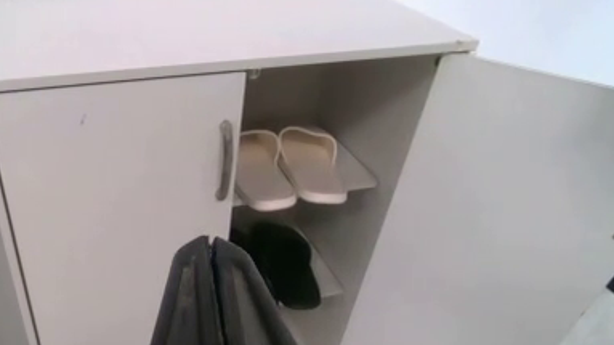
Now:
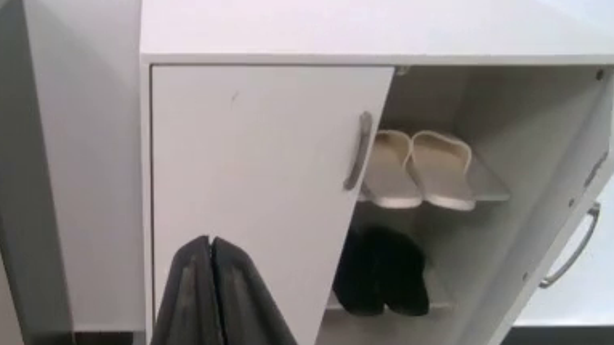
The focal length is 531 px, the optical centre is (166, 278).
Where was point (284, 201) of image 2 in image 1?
[157, 219]
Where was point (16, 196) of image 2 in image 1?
out of view
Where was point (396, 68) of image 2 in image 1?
[248, 72]
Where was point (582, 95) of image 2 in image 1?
[425, 81]
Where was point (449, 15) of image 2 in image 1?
[294, 10]
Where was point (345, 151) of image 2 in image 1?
[210, 161]
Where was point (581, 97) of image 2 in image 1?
[424, 82]
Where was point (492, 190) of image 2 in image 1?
[361, 178]
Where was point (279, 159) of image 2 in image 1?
[144, 178]
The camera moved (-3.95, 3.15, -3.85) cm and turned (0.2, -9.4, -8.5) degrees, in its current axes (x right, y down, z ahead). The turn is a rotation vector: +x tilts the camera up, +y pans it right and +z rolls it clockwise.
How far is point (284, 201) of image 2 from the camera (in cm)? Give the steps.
In image 1: (157, 219)
Lens distortion: small
Without the rotation = (157, 219) rotated by (-0.2, 9.4, 8.5) degrees = (253, 226)
Disparity in x = 253 − 284 = -31 px
Pixels from centre = 253 − 166 = 87 px
Depth = (focal length × move right − pixels from centre × move ahead) ÷ disparity = (531 × (-3.95) − 87 × (-3.85)) ÷ (-31) = (-2097.45 − (-334.95)) ÷ (-31) = -1762.5 ÷ (-31) = 56.9 cm
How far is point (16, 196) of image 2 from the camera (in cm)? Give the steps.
In image 1: out of view, so can't triangulate
Estimated depth ≈ 63.4 cm
